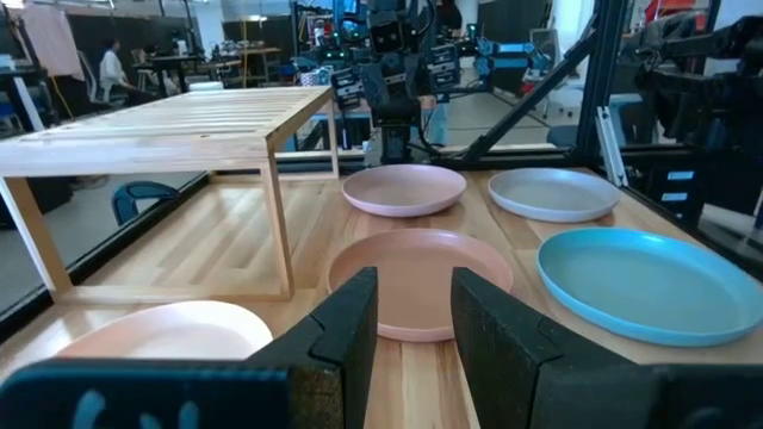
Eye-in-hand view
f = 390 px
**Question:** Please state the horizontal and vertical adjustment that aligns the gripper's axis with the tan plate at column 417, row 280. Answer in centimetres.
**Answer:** right by 2.5 and down by 14.7

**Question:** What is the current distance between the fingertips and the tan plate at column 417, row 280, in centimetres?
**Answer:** 30.6

